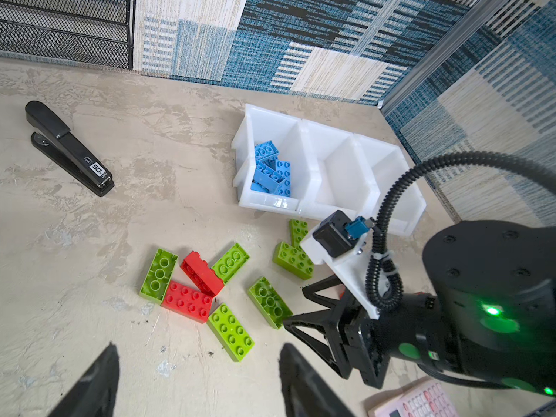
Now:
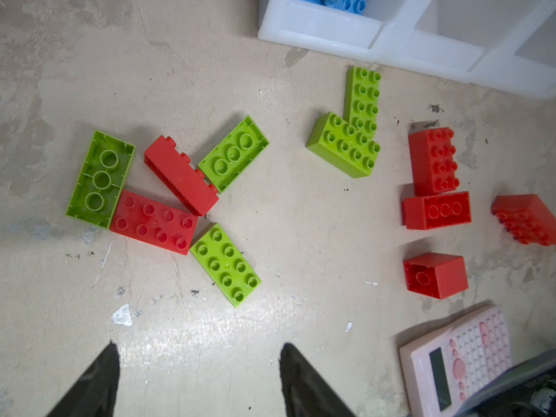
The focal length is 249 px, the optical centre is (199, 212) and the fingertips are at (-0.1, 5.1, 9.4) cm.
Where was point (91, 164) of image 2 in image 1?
[154, 265]
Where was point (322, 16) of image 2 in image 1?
[268, 197]
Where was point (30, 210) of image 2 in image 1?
[115, 292]
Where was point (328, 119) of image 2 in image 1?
[281, 245]
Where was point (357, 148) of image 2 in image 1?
[301, 261]
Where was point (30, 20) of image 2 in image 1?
[127, 197]
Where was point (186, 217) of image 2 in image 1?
[206, 297]
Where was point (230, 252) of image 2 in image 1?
[233, 320]
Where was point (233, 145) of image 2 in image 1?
[230, 258]
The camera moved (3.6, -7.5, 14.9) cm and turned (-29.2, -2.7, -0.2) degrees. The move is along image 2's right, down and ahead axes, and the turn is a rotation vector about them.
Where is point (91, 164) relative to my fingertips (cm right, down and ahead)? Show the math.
Match in image 1: (154, 265)
Lens distortion: small
Without the rotation = (154, 265) rotated by (29.2, 2.7, 0.2) degrees = (165, 135)
Shift in x = 165 - 91 = 74 px
Pixels from centre = 165 - 199 = -34 px
Depth = (focal length * move right - pixels from centre * move ahead) / shift = (249 * 3.6 - (-34) * 14.9) / 74 = (896.4 - (-506.6)) / 74 = 1403 / 74 = 19.0 cm
Right of the camera ≈ -8.2 cm
Down from the camera ≈ -3.3 cm
Offset = (right, down, depth) - fingertips = (-8.2, -3.3, 19.0) - (-0.1, 5.1, 9.4) = (-8.1, -8.4, 9.6) cm
Would closing now pinch that exact spot? no
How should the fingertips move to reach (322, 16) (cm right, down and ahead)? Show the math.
Match in image 1: (268, 197)
Lens distortion: small, but non-square pixels can throw off triangulation
Estimated depth ≈ 20.4 cm
Right of the camera ≈ 10.2 cm
Down from the camera ≈ -15.0 cm
Offset = (right, down, depth) - fingertips = (10.2, -15.0, 20.4) - (-0.1, 5.1, 9.4) = (10.3, -20.1, 11.0) cm
Would closing now pinch that exact spot? no
